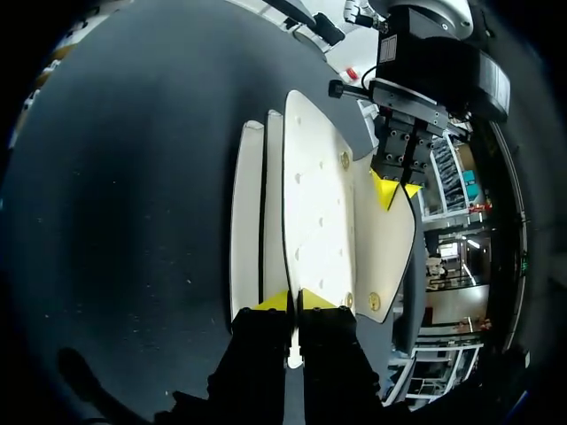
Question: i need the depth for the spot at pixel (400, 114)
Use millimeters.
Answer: Approx. 112 millimeters.

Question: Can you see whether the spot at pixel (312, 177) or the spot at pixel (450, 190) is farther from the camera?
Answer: The spot at pixel (450, 190).

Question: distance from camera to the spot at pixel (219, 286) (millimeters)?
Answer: Approx. 131 millimeters.

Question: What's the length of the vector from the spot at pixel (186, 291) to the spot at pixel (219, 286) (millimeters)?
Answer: Approx. 27 millimeters.

